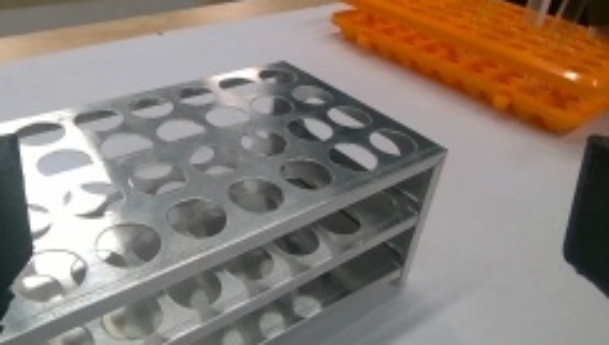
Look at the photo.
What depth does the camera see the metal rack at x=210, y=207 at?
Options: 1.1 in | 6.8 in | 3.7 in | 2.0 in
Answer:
6.8 in
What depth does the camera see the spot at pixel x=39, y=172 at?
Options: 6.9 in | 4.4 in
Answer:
6.9 in
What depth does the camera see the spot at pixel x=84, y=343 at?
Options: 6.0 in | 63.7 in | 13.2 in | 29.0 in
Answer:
6.0 in
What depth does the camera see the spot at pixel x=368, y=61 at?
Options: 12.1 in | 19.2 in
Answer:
19.2 in
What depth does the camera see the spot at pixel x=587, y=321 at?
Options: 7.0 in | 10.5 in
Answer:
10.5 in
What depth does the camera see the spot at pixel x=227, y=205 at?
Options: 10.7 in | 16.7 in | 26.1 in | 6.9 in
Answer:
6.9 in
